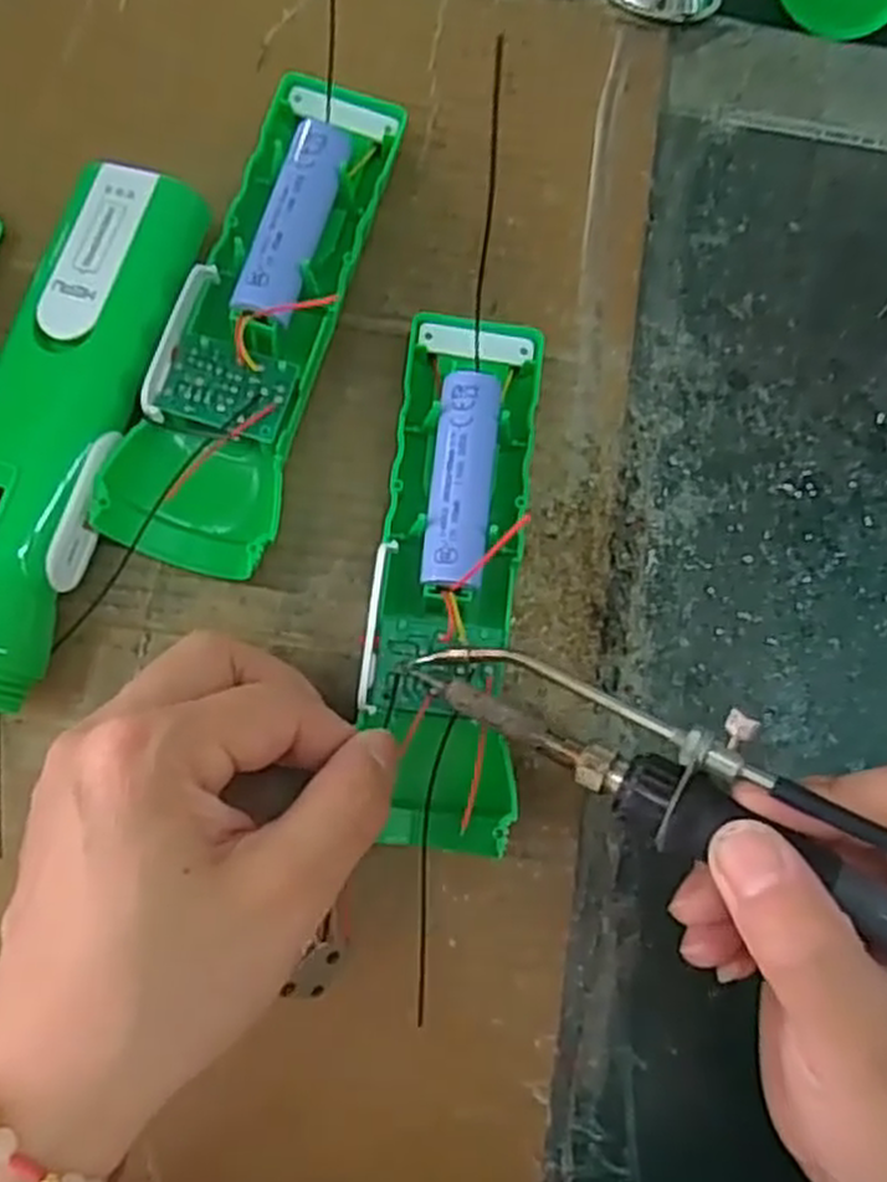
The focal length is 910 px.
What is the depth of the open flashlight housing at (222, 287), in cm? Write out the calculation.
Edge pixels: (321, 79), (161, 562)
Real size: about 15.4 cm
Size in pixels = sqrt((321 - 161)^2 + (562 - 79)^2) = 509 px
Distance from the camera = focal length * real size / size in pixels = 910 * 15.4 / 509 = 27.5 cm
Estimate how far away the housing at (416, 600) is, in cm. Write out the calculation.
Edge pixels: (461, 320), (430, 847)
Real size: about 15.3 cm
Size in pixels = sqrt((461 - 430)^2 + (847 - 320)^2) = 528 px
Distance from the camera = focal length * real size / size in pixels = 910 * 15.3 / 528 = 26.4 cm
